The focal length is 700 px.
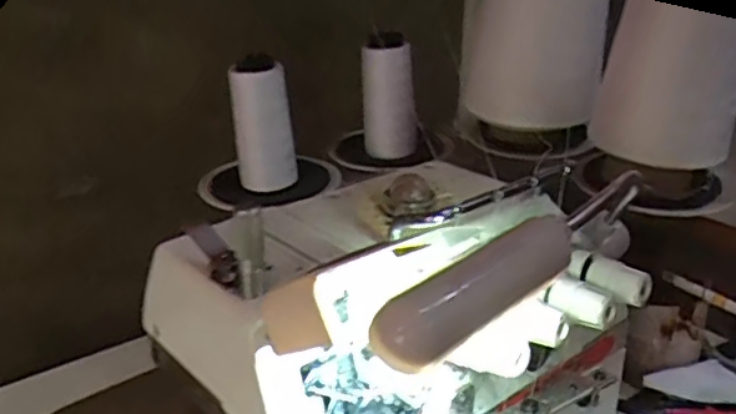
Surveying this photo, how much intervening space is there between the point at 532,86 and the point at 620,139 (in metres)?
0.100

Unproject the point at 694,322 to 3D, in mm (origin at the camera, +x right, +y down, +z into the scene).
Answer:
(253, 90, 541)

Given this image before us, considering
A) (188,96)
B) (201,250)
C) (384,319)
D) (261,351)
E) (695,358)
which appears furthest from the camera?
(188,96)

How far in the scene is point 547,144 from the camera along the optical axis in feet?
1.873

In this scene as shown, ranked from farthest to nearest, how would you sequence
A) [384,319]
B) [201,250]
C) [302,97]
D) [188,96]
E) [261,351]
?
[302,97], [188,96], [201,250], [261,351], [384,319]

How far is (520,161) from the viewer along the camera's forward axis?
60.4cm

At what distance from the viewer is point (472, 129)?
2.059 ft

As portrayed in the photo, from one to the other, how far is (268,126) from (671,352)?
0.372 m

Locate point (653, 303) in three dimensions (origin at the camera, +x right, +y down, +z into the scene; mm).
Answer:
(218, 74, 532)

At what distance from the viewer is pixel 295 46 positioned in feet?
2.664

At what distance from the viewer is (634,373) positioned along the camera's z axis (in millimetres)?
552

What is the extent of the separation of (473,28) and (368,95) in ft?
0.428

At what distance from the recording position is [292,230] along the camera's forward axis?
329mm

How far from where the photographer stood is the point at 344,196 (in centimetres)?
37.3

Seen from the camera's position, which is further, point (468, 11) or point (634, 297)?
point (468, 11)

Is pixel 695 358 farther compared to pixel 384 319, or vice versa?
pixel 695 358

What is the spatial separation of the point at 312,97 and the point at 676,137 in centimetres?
41.6

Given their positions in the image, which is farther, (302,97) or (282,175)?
(302,97)

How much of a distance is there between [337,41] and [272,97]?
21.3 cm

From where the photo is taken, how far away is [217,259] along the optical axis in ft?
0.932

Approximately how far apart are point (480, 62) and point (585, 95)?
169mm

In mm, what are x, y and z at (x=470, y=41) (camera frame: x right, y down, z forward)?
(109, -175, 736)

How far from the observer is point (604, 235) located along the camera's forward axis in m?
0.419
